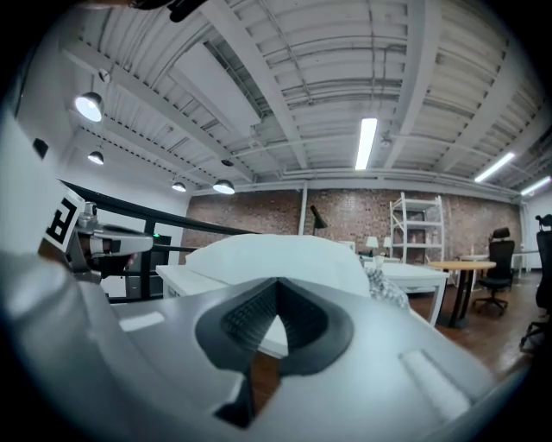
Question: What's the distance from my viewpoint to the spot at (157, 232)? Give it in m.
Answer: 4.40m.

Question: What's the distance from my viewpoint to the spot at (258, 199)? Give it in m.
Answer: 4.09m.

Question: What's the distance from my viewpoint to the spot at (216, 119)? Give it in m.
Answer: 2.13m.

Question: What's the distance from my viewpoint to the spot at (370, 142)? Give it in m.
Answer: 1.48m.

